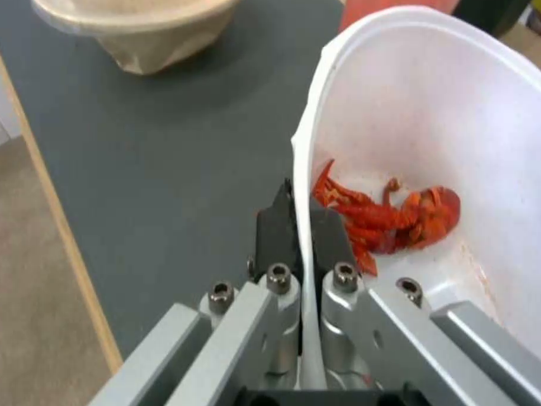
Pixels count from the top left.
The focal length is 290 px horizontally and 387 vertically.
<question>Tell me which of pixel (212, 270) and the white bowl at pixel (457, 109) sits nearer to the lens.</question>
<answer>the white bowl at pixel (457, 109)</answer>
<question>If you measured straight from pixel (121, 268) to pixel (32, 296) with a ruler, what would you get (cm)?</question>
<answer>88.1 cm</answer>
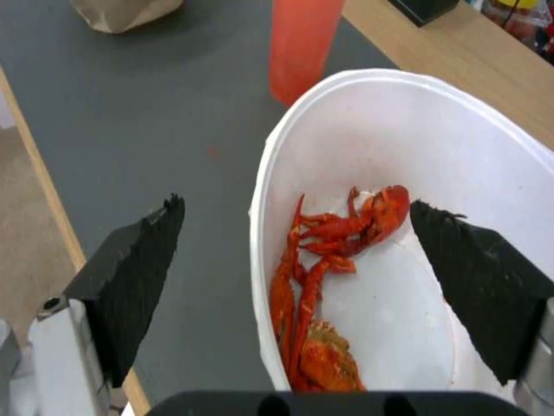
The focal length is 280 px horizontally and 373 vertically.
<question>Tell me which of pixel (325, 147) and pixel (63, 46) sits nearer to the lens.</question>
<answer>pixel (325, 147)</answer>
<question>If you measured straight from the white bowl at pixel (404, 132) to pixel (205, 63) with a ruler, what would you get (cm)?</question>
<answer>23.0 cm</answer>
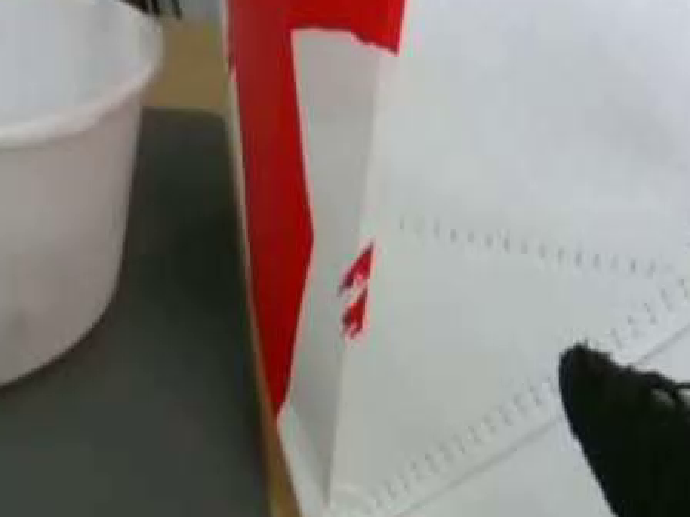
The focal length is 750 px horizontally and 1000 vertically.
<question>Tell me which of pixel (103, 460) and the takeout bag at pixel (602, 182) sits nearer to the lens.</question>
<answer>the takeout bag at pixel (602, 182)</answer>
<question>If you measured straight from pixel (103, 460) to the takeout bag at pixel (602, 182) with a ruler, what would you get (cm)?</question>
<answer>18.8 cm</answer>
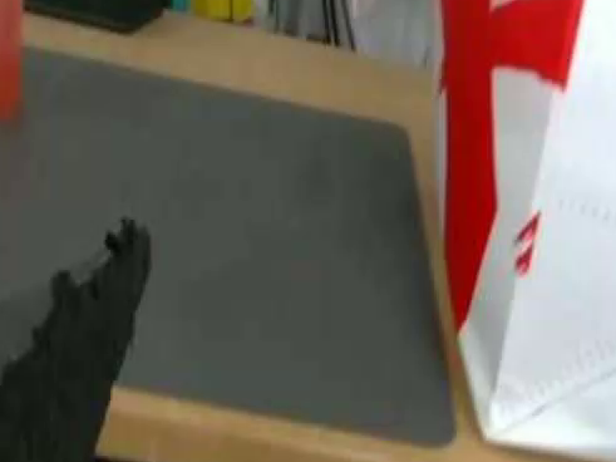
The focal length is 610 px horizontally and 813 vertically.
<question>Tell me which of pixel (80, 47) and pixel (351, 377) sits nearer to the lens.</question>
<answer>pixel (351, 377)</answer>
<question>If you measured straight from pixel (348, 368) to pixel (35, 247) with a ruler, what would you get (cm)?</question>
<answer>19.2 cm</answer>
